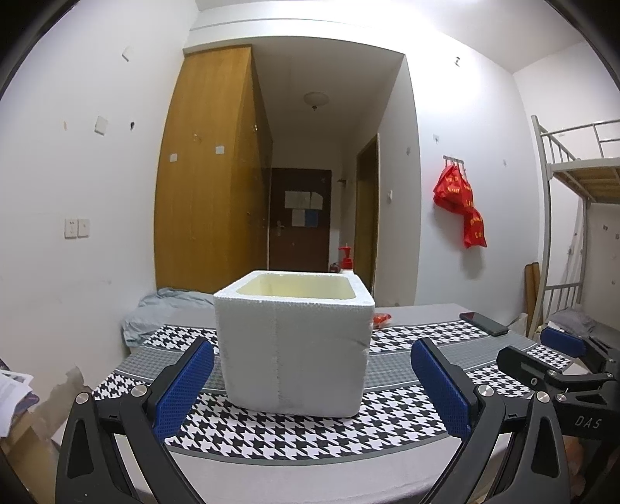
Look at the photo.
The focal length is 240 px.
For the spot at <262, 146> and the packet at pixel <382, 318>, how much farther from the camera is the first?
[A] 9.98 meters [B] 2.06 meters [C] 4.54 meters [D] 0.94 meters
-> [B]
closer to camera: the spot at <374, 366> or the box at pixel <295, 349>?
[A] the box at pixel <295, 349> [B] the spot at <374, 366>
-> [A]
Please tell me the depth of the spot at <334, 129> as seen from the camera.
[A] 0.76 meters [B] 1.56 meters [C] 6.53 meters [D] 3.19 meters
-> [D]
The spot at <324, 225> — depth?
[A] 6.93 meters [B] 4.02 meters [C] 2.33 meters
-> [B]
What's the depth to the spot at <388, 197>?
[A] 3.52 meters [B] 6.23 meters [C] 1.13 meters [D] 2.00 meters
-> [D]
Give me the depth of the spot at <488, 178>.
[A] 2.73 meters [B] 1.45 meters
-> [B]
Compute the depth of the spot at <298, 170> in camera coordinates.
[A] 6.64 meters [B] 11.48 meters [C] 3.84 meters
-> [C]
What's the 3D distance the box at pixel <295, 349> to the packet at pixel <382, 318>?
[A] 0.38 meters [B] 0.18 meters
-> [A]
